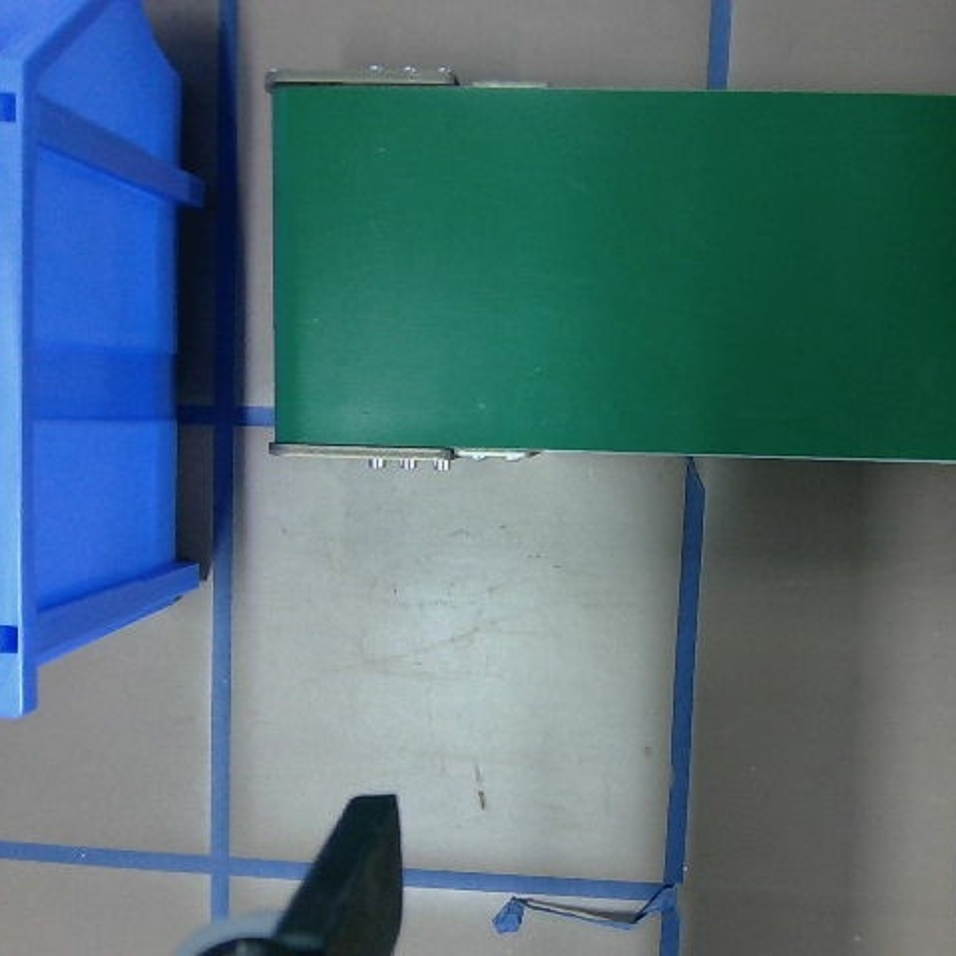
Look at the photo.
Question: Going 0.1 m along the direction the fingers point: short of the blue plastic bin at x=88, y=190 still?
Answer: yes

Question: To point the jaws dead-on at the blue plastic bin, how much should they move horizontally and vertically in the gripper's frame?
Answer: left 0.228 m, up 0.150 m

